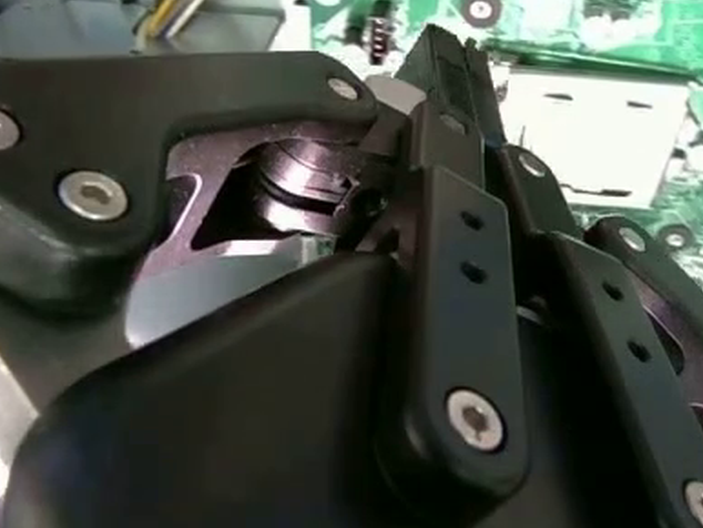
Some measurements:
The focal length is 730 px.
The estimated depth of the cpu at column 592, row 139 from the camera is 0.212 m.
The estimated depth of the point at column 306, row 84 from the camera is 0.114 m.
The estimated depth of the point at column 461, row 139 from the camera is 0.126 m.
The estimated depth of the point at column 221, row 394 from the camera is 0.068 m.
